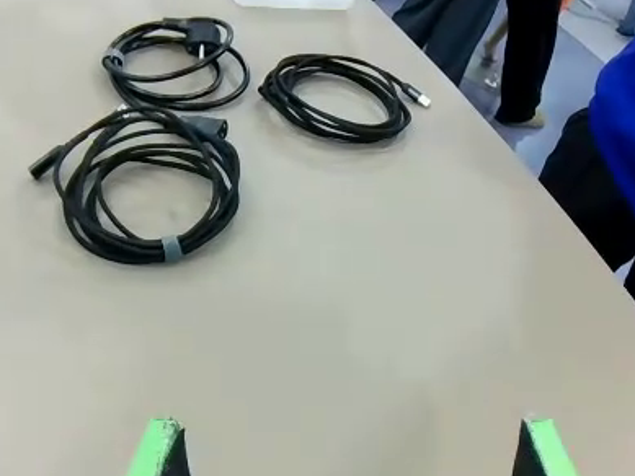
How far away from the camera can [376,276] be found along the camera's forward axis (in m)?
0.448

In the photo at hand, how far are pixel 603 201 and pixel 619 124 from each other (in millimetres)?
122

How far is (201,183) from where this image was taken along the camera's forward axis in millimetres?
481

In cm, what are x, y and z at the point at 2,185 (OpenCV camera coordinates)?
(-25.6, -4.8, 43.7)

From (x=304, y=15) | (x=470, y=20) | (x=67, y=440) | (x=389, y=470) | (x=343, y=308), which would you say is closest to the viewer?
(x=67, y=440)

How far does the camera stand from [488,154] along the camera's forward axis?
0.604m

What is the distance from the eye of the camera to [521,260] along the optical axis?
49.7cm

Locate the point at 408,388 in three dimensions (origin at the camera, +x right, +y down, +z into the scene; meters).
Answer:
(0.061, 0.100, 0.383)

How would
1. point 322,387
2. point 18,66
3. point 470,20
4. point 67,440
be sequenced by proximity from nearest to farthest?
point 67,440 < point 322,387 < point 18,66 < point 470,20

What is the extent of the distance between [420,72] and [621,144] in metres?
0.277

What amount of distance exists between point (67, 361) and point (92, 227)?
0.335 feet

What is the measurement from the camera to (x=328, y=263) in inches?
17.59

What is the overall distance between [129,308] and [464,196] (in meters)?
0.317

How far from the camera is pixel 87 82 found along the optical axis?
55.3cm

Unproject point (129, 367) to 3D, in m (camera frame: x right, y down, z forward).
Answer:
(-0.117, 0.079, 0.351)

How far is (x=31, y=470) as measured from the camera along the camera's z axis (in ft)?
0.953

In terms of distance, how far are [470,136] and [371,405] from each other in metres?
0.358

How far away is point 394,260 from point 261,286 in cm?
11.0

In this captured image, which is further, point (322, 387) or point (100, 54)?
point (100, 54)

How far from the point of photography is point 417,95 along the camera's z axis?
2.096ft

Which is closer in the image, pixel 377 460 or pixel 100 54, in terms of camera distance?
pixel 377 460

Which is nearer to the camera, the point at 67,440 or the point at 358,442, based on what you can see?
the point at 67,440

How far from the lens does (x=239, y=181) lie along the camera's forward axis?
1.605ft
